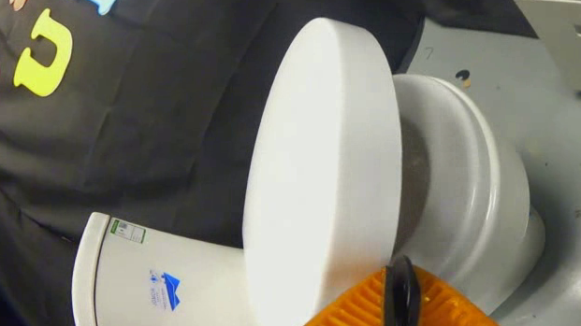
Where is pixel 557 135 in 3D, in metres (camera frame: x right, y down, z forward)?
(0.508, -0.055, 0.427)

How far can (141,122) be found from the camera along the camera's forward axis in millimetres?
940

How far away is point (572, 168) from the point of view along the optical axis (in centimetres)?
38.3

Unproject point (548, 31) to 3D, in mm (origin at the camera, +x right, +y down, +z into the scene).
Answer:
(347, -221, 280)

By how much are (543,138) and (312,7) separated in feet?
2.685

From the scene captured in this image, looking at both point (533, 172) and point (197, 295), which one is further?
point (533, 172)

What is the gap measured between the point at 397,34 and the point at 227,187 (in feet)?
2.840

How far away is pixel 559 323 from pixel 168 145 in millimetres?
1147

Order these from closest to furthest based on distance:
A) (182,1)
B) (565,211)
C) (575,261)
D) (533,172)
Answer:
(575,261)
(565,211)
(533,172)
(182,1)

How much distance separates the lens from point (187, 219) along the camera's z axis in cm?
108.9

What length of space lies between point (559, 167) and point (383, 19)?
2.713 feet

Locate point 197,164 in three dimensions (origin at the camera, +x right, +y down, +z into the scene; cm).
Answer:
(-32.4, 1.2, 102.5)

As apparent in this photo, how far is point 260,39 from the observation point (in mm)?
901

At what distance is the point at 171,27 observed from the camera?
0.843m

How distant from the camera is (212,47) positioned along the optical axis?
0.888 metres

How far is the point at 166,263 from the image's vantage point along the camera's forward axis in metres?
0.424

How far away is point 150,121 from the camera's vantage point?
37.16 inches

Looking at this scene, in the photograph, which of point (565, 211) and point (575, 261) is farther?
point (565, 211)

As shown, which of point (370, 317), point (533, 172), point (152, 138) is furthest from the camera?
point (152, 138)

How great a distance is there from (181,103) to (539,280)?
1.068 meters

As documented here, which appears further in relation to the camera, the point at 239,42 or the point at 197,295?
the point at 239,42

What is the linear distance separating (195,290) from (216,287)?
0.116 feet

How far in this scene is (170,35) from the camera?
0.851 metres
